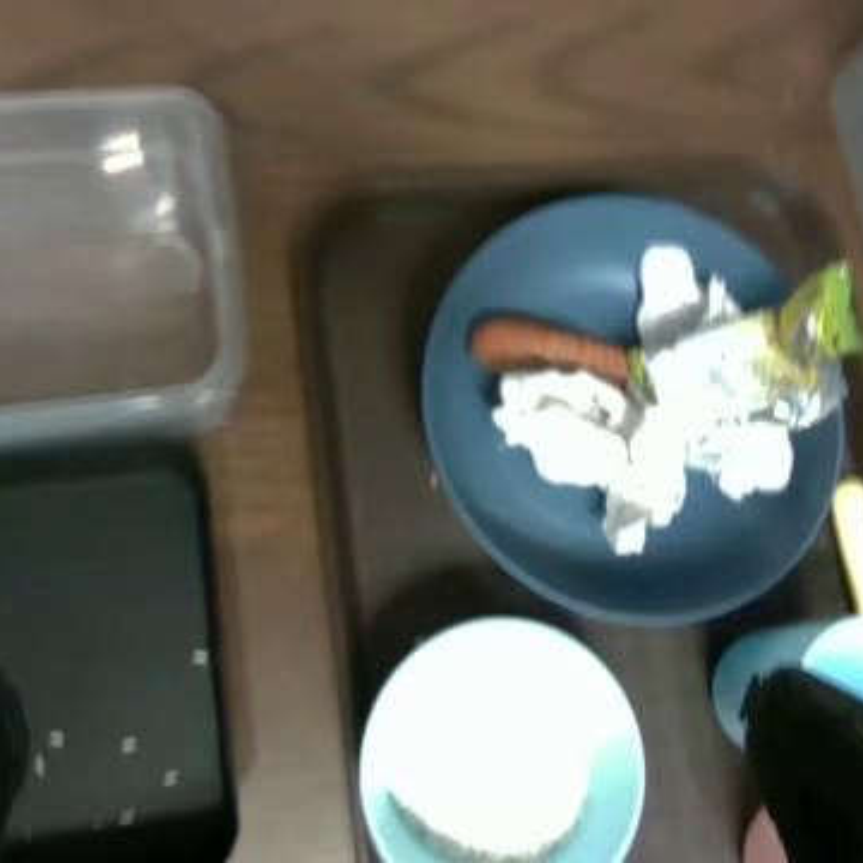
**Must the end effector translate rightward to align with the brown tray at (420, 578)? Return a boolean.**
True

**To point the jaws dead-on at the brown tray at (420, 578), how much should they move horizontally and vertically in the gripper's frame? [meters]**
Right by 0.018 meters, down by 0.157 meters

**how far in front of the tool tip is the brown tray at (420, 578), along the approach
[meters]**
0.237 meters

